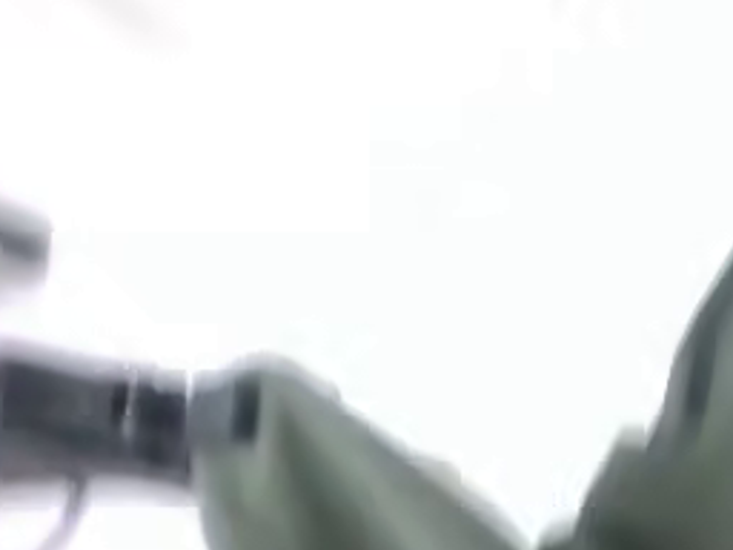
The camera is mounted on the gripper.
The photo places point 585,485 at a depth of 64.8 centimeters.
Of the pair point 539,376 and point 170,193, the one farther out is point 170,193.
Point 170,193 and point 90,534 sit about 18.1 centimeters from each other.
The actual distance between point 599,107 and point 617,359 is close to 19.4 centimeters.
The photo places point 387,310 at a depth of 95.0 centimeters.
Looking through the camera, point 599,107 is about 84.1 centimeters away.
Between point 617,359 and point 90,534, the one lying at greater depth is point 90,534.
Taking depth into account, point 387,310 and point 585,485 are 31.6 centimeters apart.
